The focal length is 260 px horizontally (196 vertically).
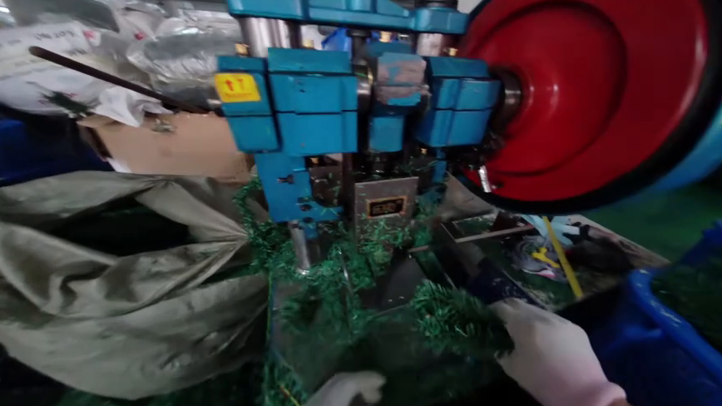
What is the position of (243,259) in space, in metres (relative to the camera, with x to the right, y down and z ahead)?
(-0.268, 0.167, 0.689)

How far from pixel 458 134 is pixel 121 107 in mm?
1205

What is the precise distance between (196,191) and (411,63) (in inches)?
31.62

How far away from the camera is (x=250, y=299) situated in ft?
2.544

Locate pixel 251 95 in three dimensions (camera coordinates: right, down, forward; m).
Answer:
(-0.070, -0.092, 0.165)

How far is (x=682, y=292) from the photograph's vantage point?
387 mm

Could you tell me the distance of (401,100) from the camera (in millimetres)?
195

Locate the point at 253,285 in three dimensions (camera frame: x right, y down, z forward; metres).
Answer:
(-0.256, 0.258, 0.732)

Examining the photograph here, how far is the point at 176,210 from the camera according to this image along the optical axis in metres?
0.687

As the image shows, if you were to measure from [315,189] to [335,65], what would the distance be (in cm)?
17.8

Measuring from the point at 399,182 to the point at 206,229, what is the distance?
0.584 meters

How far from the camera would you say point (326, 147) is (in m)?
0.208

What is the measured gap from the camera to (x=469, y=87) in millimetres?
190

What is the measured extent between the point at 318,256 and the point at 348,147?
1.219ft

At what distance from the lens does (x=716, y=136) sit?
13.6 centimetres

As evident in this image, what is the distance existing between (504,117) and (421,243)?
412 millimetres

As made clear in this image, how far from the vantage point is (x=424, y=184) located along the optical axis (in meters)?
0.341

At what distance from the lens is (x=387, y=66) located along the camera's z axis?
172 millimetres

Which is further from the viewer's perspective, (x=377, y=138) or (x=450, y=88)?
(x=377, y=138)
